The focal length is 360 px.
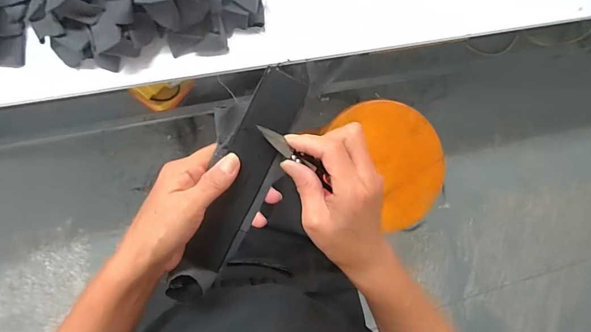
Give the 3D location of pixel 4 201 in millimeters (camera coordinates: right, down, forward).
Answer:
(-1044, 129, 1308)

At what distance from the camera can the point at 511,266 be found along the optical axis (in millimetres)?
1468

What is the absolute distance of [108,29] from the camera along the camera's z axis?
481 mm

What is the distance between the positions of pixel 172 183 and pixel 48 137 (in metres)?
1.341

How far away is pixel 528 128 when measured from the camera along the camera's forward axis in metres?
1.667

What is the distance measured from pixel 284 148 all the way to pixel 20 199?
144.2cm

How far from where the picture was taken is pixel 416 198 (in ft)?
2.585

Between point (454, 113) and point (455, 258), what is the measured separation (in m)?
0.595

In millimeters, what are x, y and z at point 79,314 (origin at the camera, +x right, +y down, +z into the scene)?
(-158, 109, 267)

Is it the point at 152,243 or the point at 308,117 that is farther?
the point at 308,117

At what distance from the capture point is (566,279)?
154.2 centimetres

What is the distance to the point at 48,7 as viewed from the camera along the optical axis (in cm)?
46.2

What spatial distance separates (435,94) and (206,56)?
1211mm

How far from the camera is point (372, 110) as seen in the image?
2.600 feet

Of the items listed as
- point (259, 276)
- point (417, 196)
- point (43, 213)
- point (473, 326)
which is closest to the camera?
point (259, 276)

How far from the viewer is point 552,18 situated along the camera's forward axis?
69.2 centimetres

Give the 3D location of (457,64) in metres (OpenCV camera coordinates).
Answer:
(0.654, -0.409, 1.471)

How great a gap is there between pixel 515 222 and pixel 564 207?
219 millimetres

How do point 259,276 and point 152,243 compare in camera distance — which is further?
point 259,276

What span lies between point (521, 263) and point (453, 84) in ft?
2.532

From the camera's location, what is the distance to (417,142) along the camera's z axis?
31.20 inches

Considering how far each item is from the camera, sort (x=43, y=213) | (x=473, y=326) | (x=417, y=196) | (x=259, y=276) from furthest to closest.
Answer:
(x=473, y=326)
(x=43, y=213)
(x=417, y=196)
(x=259, y=276)
